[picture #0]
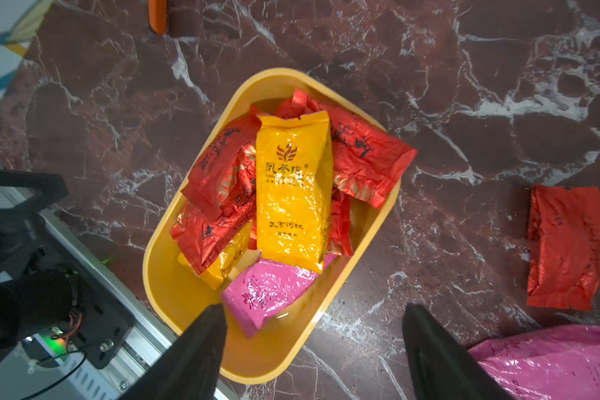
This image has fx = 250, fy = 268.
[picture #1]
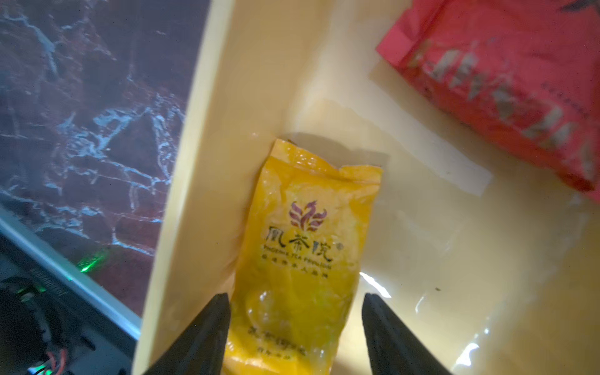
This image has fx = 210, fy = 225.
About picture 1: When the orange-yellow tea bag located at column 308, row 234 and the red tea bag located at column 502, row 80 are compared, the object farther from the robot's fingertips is the red tea bag.
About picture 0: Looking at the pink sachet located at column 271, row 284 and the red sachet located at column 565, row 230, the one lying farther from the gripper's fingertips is the red sachet.
